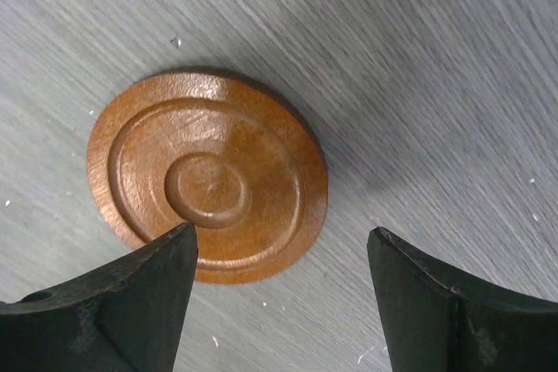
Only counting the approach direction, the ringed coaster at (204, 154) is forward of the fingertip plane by 0.030 m.
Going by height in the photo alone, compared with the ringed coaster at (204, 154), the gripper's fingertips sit lower.
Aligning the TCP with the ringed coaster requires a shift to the left.
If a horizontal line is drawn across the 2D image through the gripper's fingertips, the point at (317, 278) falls below it.
